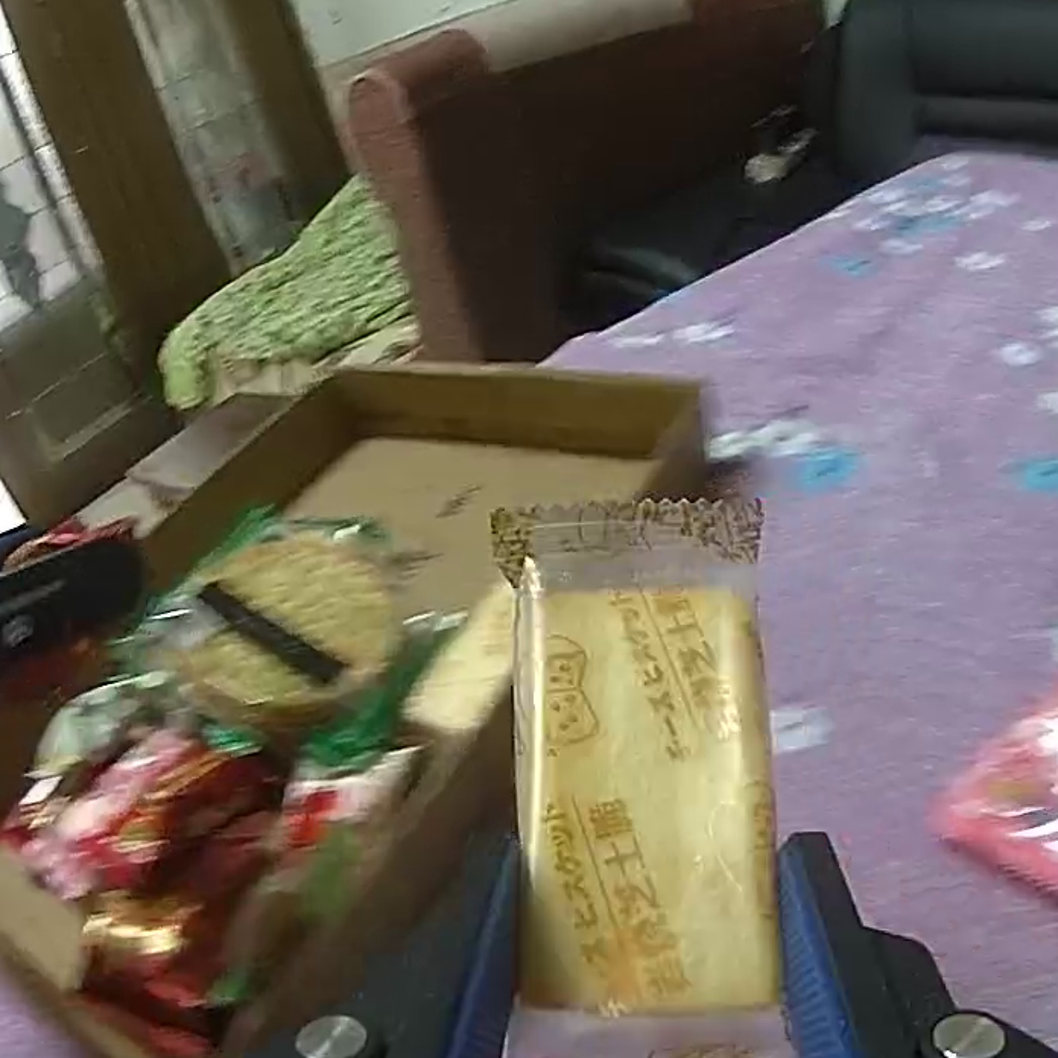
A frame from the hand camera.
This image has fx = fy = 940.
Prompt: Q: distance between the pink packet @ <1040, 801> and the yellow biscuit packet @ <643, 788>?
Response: Approx. 12.5 cm

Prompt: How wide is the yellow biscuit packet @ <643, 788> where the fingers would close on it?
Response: Approx. 3.5 cm

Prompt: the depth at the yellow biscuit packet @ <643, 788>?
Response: Approx. 12.4 cm

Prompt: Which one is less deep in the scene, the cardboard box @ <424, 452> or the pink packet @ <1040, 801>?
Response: The pink packet

